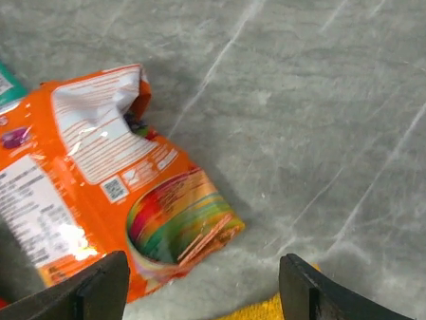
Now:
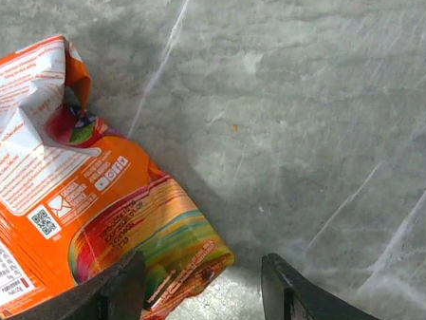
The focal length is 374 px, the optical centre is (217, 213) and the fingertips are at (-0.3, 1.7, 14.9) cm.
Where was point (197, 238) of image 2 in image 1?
[219, 211]
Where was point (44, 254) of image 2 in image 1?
[105, 215]
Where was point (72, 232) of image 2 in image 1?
[136, 197]
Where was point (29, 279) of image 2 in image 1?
[85, 238]
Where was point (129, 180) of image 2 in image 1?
[178, 166]
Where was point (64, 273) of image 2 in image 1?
[120, 231]
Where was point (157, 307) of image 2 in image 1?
[184, 263]
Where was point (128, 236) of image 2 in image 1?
[173, 206]
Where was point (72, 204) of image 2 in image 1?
[141, 176]
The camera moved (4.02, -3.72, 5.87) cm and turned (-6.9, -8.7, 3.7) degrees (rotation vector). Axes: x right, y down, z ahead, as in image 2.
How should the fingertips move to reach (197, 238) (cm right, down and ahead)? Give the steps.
In image 1: (219, 211)
Lens distortion: small
Without the rotation = (219, 211) rotated by (6.9, 8.7, -3.7) degrees = (275, 163)
Shift in x = 275 − 197 = 78 px
Pixels from centre = 275 − 217 = 58 px
Depth = (focal length × move right − pixels from centre × move ahead) ÷ shift = (374 × 4.02 − 58 × 5.87) ÷ 78 = (1503.48 − 340.46) ÷ 78 = 1163.02 ÷ 78 = 14.9 cm
Right of the camera = (x − centre x) × depth ÷ focal length = (197 − 217) × 14.9 ÷ 374 = -0.8 cm
Down from the camera = (y − centre y) × depth ÷ focal length = (238 − 213) × 14.9 ÷ 374 = 1.0 cm
Offset = (right, down, depth) − fingertips = (-0.8, 1.0, 14.9) − (-0.3, 1.7, 14.9) = (-0.5, -0.7, 0.0) cm
If I closed now, would that point be between the fingertips? maybe
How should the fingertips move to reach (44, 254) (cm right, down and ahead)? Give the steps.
In image 1: (105, 215)
Lens distortion: small
Without the rotation = (105, 215) rotated by (6.9, 8.7, -3.7) degrees = (163, 176)
Shift in x = 163 − 44 = 119 px
Pixels from centre = 163 − 217 = -54 px
Depth = (focal length × move right − pixels from centre × move ahead) ÷ shift = (374 × 4.02 − (-54) × 5.87) ÷ 119 = (1503.48 − (-316.98)) ÷ 119 = 1820.46 ÷ 119 = 15.3 cm
Right of the camera = (x − centre x) × depth ÷ focal length = (44 − 217) × 15.3 ÷ 374 = -7.1 cm
Down from the camera = (y − centre y) × depth ÷ focal length = (254 − 213) × 15.3 ÷ 374 = 1.7 cm
Offset = (right, down, depth) − fingertips = (-7.1, 1.7, 15.3) − (-0.3, 1.7, 14.9) = (-6.8, 0.0, 0.4) cm
If I closed now, would that point be between the fingertips? no
